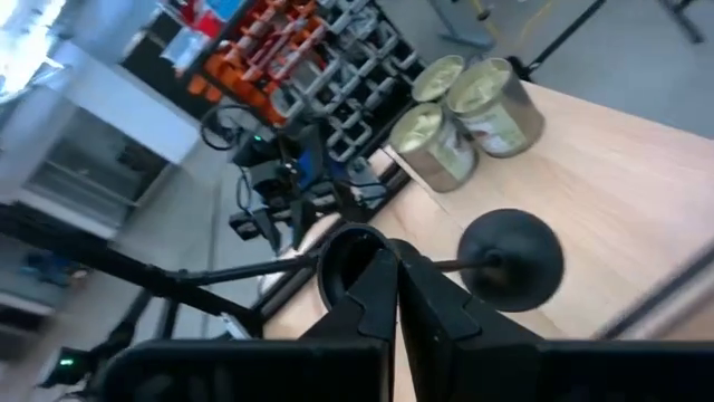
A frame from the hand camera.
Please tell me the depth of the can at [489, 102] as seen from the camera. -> Roughly 38.0 cm.
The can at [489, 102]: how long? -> Roughly 11.3 cm.
